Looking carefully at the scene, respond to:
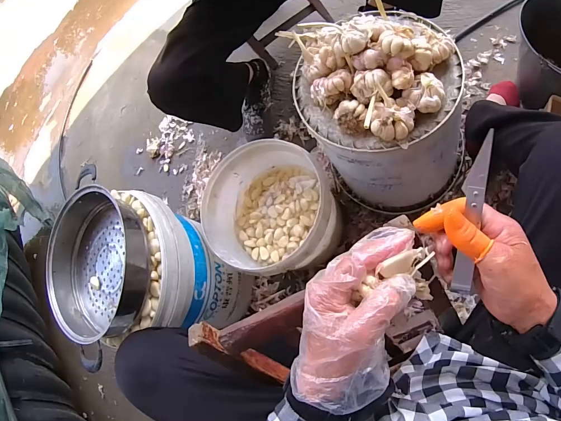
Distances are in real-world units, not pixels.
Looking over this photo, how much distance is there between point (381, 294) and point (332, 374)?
0.245ft

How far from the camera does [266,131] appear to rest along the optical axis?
94.0 centimetres

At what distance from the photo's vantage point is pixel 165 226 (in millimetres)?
597

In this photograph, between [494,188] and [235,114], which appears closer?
[494,188]

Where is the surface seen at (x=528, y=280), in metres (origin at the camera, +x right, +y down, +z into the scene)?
(0.186, 0.055, 0.211)

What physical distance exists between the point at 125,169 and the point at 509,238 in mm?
1214

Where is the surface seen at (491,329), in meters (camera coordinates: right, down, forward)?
(0.193, 0.116, 0.266)

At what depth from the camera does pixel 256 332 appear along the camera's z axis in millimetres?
364

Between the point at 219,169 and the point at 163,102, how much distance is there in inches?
7.13

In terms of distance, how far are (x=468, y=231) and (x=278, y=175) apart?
22.57 inches

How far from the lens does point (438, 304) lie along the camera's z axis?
371mm

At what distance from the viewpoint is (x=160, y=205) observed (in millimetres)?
632

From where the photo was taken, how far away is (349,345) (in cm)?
22.9

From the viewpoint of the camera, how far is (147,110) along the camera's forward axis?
1192 millimetres

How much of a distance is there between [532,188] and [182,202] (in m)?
0.928

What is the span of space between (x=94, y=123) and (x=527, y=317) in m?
1.599

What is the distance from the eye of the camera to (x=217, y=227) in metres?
0.720

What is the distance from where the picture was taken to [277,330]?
14.69 inches

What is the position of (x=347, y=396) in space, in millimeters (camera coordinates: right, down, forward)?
(46, 149, 245)
